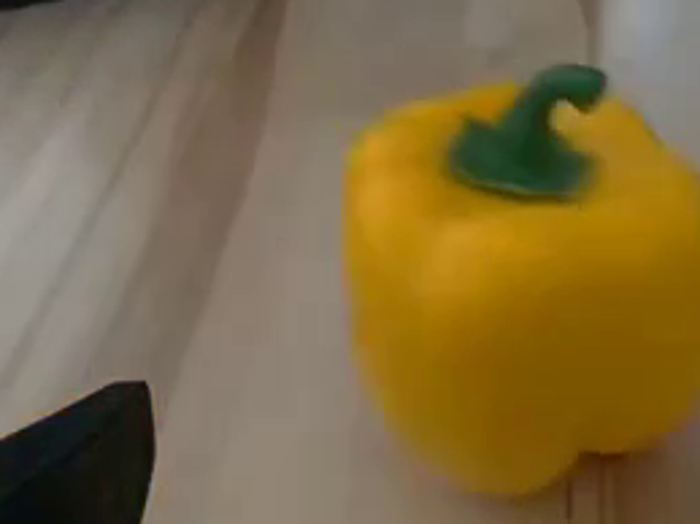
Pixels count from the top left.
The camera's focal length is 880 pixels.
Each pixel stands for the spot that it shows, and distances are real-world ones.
Next, the distance between pixel (322, 468) and pixel (479, 509). Roughly is fine.
38 mm
Does pixel (625, 479) appear deeper in the image than pixel (368, 257)? Return a boolean.
true
Determine the distance from pixel (55, 428) to pixel (625, 479). Roughly is fine.
139 mm
